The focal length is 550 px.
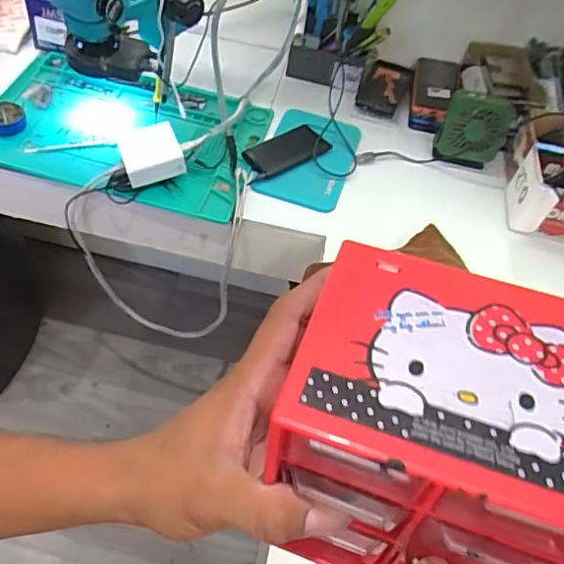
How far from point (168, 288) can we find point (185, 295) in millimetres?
59

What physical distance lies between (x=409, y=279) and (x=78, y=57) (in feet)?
2.31

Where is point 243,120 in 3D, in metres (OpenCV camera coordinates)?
(-0.068, -0.270, 0.960)

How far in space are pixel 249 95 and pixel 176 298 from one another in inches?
37.48

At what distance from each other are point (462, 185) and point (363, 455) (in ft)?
2.73

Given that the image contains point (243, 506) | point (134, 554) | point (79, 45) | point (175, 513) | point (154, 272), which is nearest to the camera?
point (243, 506)

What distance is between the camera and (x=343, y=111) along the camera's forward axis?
993 mm

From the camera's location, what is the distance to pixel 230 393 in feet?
0.85

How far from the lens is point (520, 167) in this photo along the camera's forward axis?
883 millimetres

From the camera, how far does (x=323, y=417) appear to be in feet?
0.60

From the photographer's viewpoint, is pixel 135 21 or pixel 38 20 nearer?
pixel 135 21

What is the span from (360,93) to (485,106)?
0.707ft

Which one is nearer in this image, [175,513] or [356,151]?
[175,513]

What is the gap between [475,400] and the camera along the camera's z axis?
0.19m

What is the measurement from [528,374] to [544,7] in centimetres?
94.3

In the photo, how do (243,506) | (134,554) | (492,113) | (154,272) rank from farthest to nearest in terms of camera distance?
(154,272) → (134,554) → (492,113) → (243,506)

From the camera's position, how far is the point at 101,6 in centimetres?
68.0

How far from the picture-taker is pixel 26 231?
1640 millimetres

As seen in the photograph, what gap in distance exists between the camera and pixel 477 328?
21.5 cm

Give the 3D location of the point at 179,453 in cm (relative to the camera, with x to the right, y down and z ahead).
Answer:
(-4.8, 8.0, 24.9)

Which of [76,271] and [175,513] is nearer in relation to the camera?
[175,513]

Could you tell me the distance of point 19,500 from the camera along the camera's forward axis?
27.3 centimetres

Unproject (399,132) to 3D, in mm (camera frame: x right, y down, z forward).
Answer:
(199, -254, 1004)
